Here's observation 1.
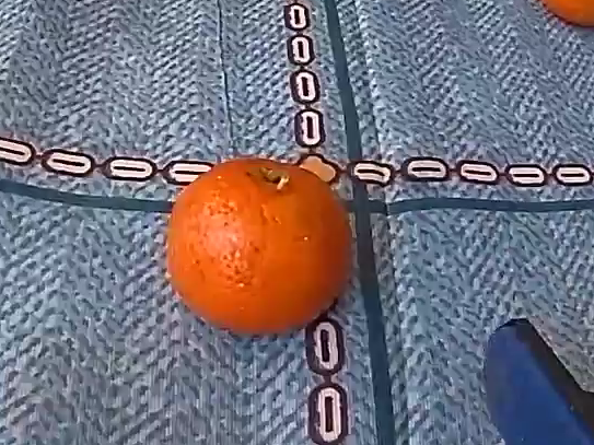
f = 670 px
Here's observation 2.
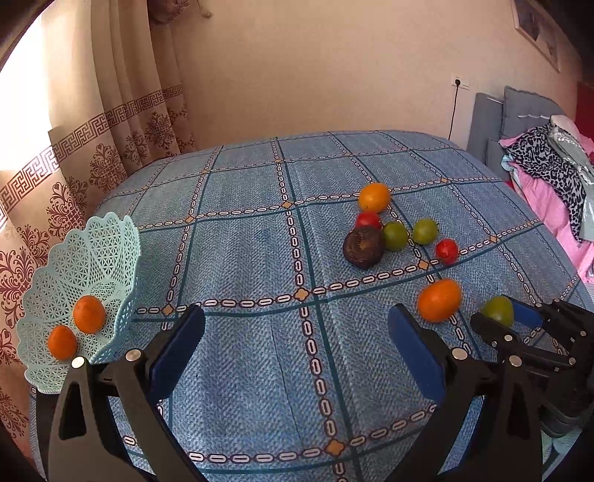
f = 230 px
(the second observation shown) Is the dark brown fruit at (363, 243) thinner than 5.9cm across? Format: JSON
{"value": true}

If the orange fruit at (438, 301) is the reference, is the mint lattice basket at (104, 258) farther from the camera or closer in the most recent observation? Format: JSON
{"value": "farther"}

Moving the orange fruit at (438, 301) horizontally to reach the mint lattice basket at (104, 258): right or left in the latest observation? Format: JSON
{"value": "left"}

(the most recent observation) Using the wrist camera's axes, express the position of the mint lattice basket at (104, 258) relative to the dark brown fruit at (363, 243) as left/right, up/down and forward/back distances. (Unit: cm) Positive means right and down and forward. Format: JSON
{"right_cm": -29.8, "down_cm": 1.9, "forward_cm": 0.8}

